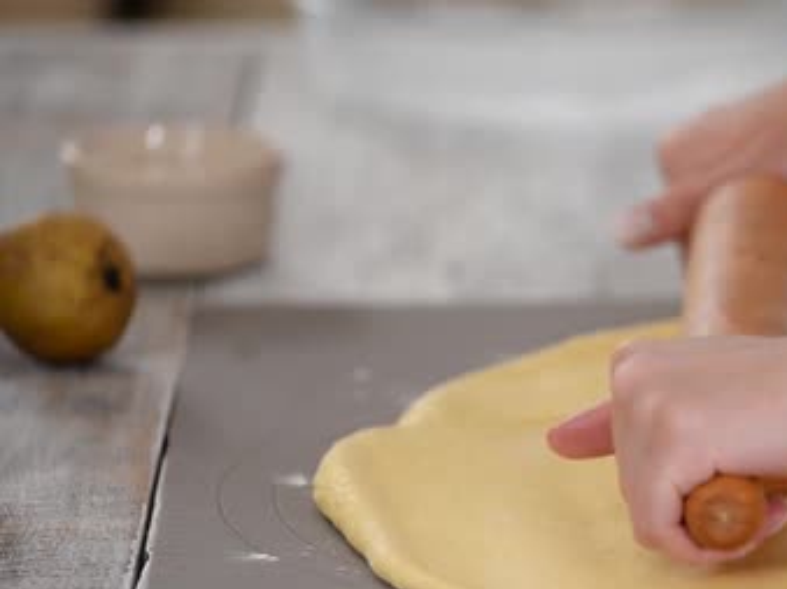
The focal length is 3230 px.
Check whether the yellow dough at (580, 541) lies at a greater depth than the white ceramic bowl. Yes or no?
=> No.
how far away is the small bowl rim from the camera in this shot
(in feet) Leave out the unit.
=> 5
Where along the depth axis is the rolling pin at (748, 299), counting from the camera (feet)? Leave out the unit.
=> 5
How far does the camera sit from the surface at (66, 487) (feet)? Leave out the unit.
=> 5
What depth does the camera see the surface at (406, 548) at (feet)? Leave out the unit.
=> 4
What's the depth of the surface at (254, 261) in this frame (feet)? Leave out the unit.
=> 5
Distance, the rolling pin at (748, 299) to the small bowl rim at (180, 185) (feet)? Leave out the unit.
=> 1
